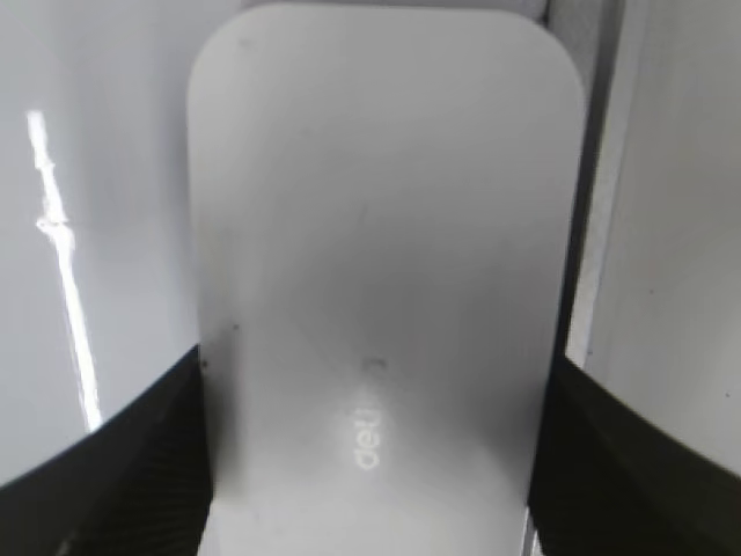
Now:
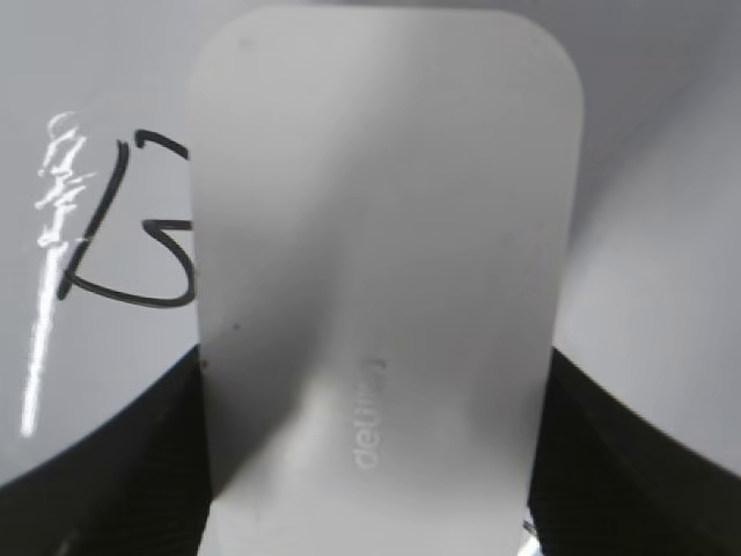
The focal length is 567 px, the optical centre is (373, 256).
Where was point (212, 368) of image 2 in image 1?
on the gripper
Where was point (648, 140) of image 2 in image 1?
out of view
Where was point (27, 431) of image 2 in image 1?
out of view
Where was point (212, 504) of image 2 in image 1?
moved
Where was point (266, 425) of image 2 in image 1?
moved
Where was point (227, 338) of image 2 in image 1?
moved
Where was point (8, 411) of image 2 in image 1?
out of view
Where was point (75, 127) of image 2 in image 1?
out of view
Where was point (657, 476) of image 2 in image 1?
on the gripper
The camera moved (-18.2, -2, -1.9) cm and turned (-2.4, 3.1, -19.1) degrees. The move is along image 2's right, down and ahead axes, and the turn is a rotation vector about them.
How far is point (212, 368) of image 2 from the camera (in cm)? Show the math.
In image 1: it moves with the camera, so can't triangulate
Estimated depth ≈ 10.1 cm
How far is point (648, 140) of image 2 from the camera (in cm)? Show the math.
In image 1: out of view, so can't triangulate
Estimated depth ≈ 14.9 cm
